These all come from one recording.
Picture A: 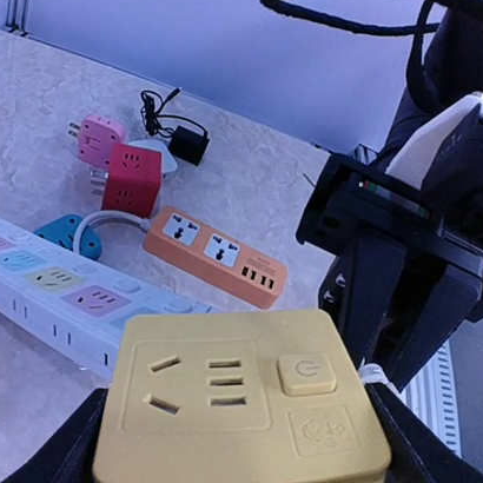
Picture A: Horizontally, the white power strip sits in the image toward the left.
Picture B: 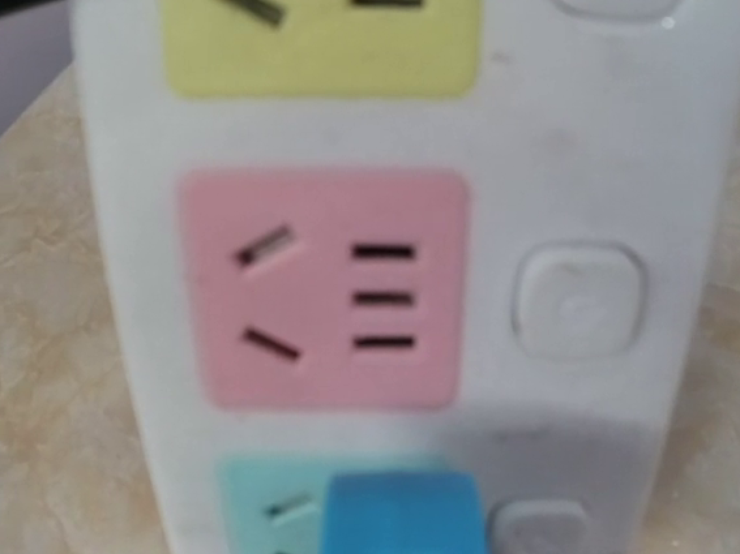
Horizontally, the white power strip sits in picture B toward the right.
